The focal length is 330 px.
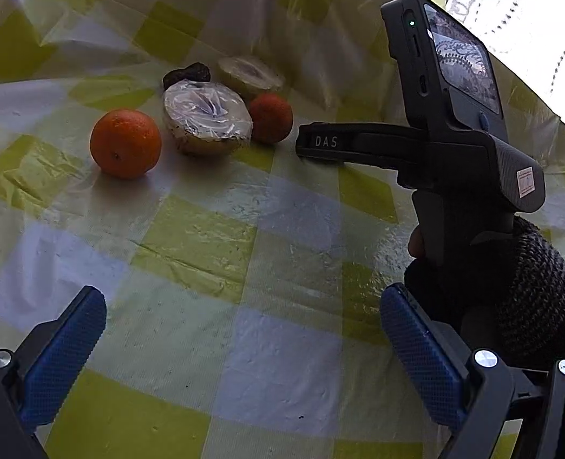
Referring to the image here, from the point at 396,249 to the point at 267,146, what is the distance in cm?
13.0

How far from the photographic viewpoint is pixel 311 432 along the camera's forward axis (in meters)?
0.13

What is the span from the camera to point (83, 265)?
0.450 feet

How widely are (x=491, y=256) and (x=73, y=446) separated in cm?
18.9

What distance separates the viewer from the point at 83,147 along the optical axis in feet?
0.60

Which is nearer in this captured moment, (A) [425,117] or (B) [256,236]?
(A) [425,117]

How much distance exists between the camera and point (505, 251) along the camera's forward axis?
128 mm

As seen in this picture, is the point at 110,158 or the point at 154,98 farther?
the point at 154,98

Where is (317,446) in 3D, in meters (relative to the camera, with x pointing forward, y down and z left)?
(0.127, 0.098, -0.018)

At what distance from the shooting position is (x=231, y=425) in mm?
121

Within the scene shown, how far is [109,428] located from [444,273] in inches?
6.32

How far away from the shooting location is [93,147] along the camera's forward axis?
0.16m

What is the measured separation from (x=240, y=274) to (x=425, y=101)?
127mm

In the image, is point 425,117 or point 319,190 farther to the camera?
point 319,190

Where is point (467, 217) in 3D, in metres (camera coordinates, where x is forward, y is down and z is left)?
(0.135, -0.004, -0.085)

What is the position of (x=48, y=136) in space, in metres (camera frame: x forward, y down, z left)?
(0.174, -0.059, 0.153)

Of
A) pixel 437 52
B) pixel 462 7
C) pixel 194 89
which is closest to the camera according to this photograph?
pixel 437 52

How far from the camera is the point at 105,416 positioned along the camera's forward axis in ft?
0.33

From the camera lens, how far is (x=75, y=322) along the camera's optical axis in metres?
0.08

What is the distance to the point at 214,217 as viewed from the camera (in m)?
0.19

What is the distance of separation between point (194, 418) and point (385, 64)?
355 mm

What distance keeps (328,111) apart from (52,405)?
0.35 metres

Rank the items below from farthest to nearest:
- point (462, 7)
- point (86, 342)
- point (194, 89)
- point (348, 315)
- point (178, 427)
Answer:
1. point (462, 7)
2. point (194, 89)
3. point (348, 315)
4. point (178, 427)
5. point (86, 342)
